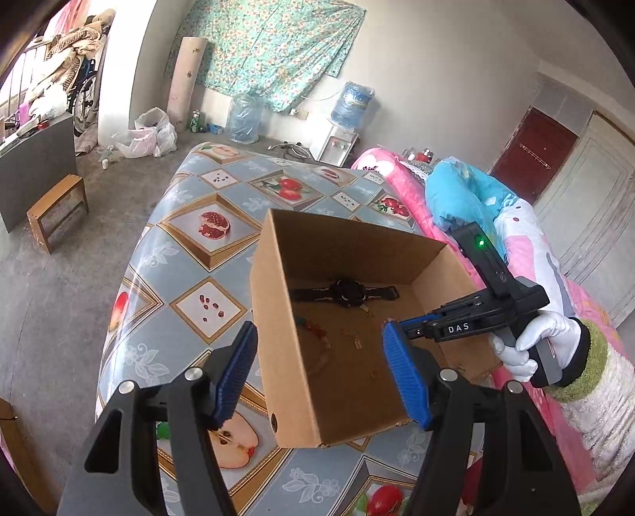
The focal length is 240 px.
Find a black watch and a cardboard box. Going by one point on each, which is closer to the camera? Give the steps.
Black watch: at (347, 293), depth ≈ 35.1 cm
Cardboard box: at (347, 400), depth ≈ 25.6 cm
Comparison: 25.6 < 35.1
Closer: cardboard box
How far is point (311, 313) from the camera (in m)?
0.320
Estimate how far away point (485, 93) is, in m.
1.606
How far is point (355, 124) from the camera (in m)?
1.760
